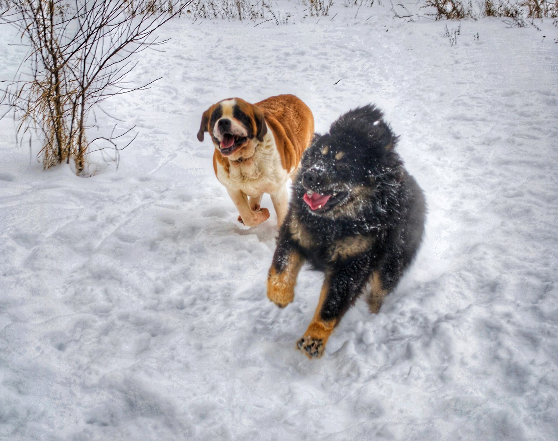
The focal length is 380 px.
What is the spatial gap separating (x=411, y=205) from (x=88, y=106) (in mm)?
4837

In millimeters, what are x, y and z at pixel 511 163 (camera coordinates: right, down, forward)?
(2540, -620, 4207)

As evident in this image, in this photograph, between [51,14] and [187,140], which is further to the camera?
[187,140]

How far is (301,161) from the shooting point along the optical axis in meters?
2.69

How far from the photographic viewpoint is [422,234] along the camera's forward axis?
9.98 feet

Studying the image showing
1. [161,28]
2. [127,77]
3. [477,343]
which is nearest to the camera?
[477,343]

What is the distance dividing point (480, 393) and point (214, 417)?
4.67 ft

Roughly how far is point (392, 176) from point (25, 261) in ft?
8.94

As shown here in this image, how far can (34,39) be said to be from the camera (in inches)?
157

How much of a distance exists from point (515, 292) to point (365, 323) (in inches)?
41.6

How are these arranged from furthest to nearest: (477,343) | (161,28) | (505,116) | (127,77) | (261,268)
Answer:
(161,28)
(127,77)
(505,116)
(261,268)
(477,343)

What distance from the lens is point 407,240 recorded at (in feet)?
9.21

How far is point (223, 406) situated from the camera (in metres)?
2.10

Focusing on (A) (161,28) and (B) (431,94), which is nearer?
(B) (431,94)

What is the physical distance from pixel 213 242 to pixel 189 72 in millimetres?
4579

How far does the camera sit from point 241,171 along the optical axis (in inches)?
133

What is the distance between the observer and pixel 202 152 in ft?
16.7

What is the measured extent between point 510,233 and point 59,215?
3.90m

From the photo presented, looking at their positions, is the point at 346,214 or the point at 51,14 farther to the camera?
the point at 51,14

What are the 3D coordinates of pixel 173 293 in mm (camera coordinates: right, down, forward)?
(-793, 551, 2900)

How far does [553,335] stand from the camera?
2.29 m

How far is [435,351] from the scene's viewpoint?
2.33m

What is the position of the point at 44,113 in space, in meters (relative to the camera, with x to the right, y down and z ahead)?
(-2.50, -1.14, 4.10)
